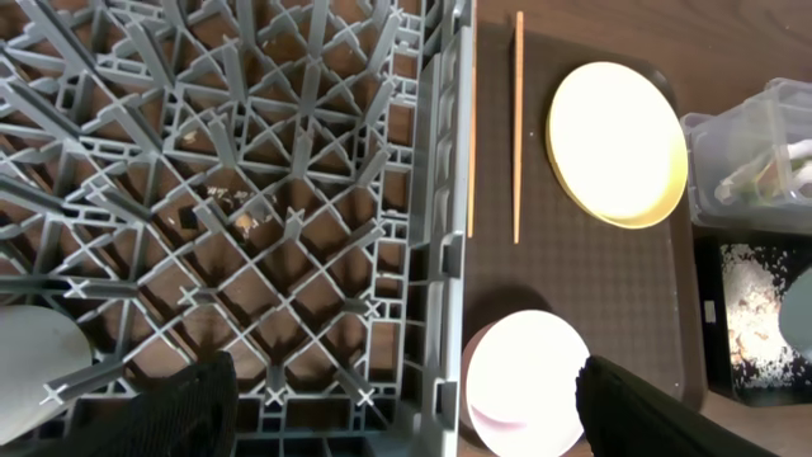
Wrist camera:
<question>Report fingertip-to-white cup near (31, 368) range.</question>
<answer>around 23.5 centimetres</answer>
